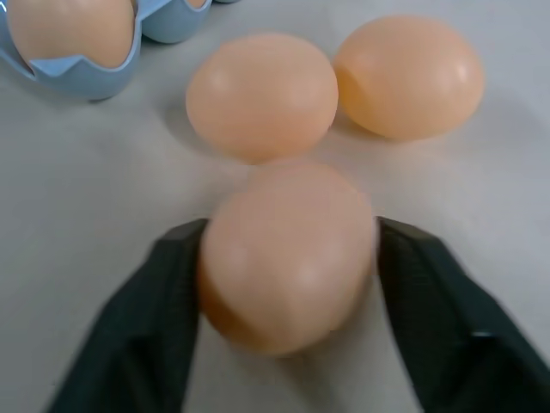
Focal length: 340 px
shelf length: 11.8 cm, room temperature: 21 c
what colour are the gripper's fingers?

black or very dark

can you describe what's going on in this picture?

a dark two-fingered gripper is positioned around an egg on a pale surface, with two more eggs lying just beyond it. at the top left, another egg sits in a light blue holder. the picture is a bit blurry.

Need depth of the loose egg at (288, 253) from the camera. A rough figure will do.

~3 inches

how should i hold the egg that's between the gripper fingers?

grip it gently and evenly from both sides so the shell doesn't crack.

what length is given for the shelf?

the shelf's length is given as 11.8 cm.

